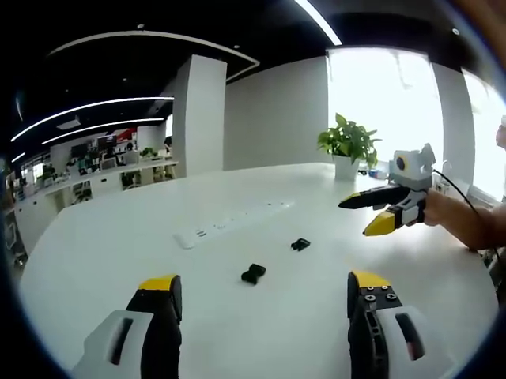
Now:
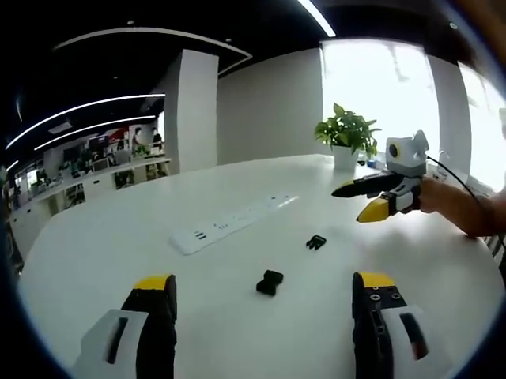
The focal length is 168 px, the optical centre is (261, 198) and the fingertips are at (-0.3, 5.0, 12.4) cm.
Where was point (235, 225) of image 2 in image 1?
[232, 226]
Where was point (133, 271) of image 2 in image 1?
[137, 269]
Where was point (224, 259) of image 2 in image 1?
[219, 253]
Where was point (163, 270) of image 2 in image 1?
[166, 268]
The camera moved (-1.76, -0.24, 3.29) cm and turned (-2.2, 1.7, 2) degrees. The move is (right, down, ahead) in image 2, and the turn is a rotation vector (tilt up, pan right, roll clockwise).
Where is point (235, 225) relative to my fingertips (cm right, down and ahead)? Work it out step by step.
In image 1: (232, 226)
Lens distortion: small
Corrected for the turn = (232, 226) rotated by (2.2, -1.7, -2) degrees = (228, 221)
Disparity in x = 228 - 235 = -7 px, too small to triangulate
Depth ≈ 27.4 cm
Right of the camera = (x - centre x) × depth / focal length = (235 - 261) × 27.4 / 168 = -4.2 cm
Down from the camera = (y - centre y) × depth / focal length = (225 - 198) × 27.4 / 168 = 4.4 cm
Offset = (right, down, depth) - fingertips = (-4.2, 4.4, 27.4) - (-0.3, 5.0, 12.4) = (-3.9, -0.6, 15.0) cm
Between the fingers? no
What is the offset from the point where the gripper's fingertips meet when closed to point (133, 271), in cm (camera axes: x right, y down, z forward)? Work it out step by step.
In image 1: (137, 269)
Lens distortion: too large to triangulate
Depth ≈ 15.1 cm
Right of the camera ≈ -16.1 cm
Down from the camera ≈ 9.2 cm
Offset = (right, down, depth) - fingertips = (-16.1, 9.2, 15.1) - (-0.3, 5.0, 12.4) = (-15.8, 4.2, 2.7) cm
Between the fingers? no
